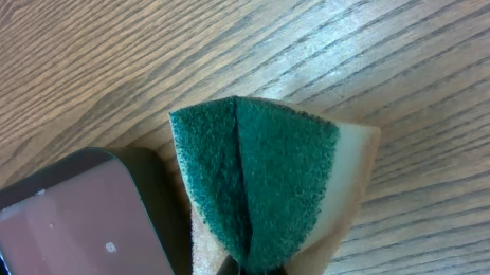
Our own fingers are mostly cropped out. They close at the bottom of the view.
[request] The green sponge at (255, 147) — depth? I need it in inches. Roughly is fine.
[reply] 3 in
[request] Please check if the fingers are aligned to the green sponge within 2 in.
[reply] Yes
